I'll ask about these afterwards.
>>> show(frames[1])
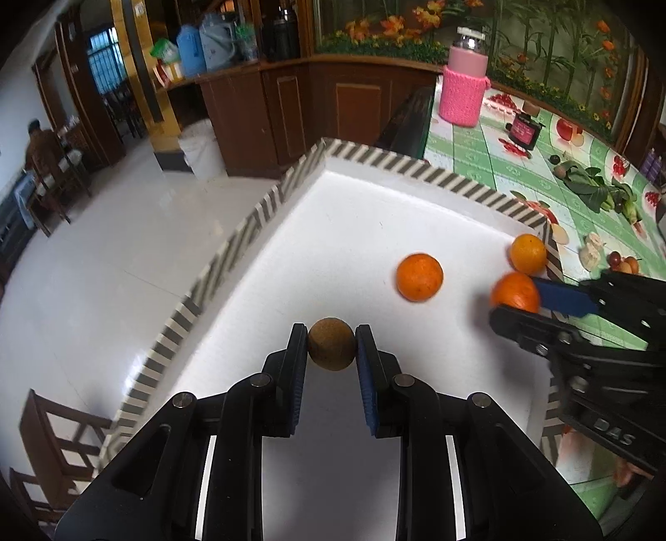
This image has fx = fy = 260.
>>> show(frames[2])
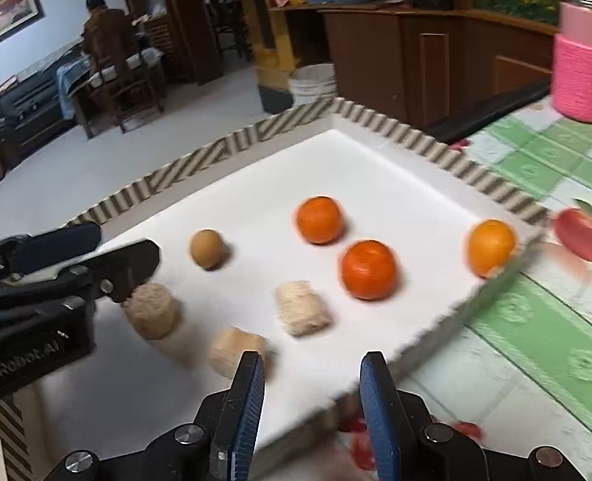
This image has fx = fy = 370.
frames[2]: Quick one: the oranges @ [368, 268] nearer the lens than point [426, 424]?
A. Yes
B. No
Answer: B
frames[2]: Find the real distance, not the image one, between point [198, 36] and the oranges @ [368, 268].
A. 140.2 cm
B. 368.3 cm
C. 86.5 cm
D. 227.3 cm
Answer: B
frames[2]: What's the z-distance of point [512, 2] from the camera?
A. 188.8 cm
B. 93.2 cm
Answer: B
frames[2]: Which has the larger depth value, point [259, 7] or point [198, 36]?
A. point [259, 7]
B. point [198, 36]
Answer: B
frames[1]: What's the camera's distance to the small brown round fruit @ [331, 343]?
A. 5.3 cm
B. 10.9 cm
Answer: B
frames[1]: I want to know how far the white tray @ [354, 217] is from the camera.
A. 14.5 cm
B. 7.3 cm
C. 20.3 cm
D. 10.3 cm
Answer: C
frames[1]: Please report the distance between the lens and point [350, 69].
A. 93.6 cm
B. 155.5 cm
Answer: A
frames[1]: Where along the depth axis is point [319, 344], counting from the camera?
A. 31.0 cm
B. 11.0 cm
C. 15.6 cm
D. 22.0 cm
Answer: B
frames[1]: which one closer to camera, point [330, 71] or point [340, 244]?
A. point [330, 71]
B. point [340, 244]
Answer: B
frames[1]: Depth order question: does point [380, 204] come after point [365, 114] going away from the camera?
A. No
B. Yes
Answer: A
